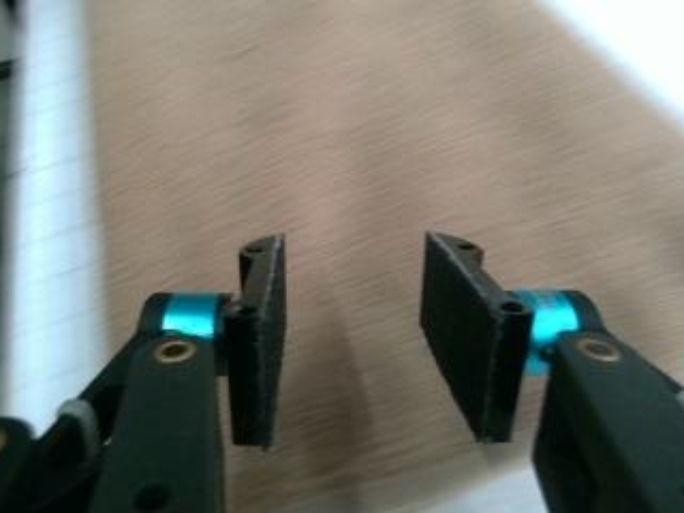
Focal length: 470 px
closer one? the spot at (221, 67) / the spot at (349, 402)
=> the spot at (349, 402)
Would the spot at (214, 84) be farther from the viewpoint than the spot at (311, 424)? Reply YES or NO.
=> YES
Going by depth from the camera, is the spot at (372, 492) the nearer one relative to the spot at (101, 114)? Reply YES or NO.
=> YES
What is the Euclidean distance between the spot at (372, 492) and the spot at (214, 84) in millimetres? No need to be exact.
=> 180 mm
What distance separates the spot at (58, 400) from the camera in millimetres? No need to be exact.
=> 134 mm
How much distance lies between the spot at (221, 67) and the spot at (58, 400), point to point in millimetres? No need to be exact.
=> 161 mm
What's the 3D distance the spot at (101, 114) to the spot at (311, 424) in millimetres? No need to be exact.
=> 169 mm
